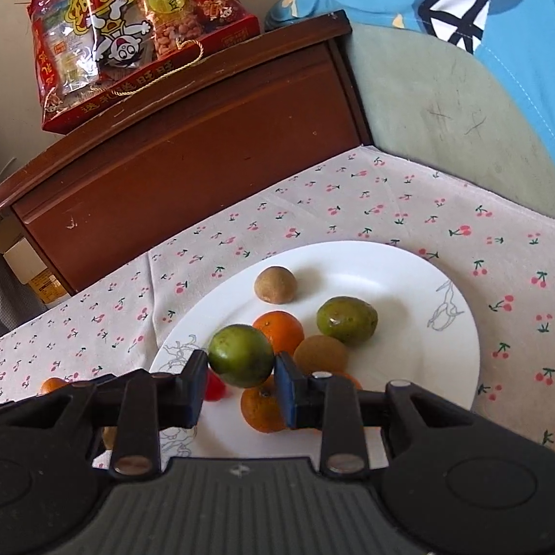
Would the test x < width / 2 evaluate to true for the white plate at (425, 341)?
No
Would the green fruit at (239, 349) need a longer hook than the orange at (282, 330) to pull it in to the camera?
No
